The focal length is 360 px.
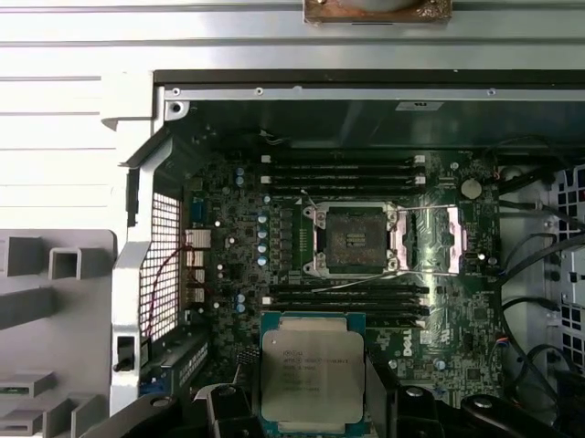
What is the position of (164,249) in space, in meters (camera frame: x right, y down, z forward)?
(-0.100, 0.021, 0.288)

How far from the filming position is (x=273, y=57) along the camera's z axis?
1.285 feet

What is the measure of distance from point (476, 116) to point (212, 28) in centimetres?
29.5

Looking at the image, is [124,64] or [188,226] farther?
[124,64]

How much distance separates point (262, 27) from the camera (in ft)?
1.293

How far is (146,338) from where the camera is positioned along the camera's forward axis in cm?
22.5

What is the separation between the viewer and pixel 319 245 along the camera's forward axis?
35.7 cm

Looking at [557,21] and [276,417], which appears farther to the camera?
[557,21]

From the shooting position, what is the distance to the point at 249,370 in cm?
13.6

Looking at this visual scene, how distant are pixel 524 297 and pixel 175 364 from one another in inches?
13.37

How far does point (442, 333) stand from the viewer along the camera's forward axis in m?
0.353

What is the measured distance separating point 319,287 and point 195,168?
162mm

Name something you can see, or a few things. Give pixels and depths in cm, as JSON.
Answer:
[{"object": "cpu", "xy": [313, 377], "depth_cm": 15.1}, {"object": "open socket", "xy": [354, 239], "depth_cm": 35.6}]

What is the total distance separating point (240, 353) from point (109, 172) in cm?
23.5

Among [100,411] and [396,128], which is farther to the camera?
[100,411]

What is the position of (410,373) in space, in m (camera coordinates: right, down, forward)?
(0.117, 0.147, 0.351)

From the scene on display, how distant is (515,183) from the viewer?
1.205 feet

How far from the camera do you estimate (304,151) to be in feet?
1.189
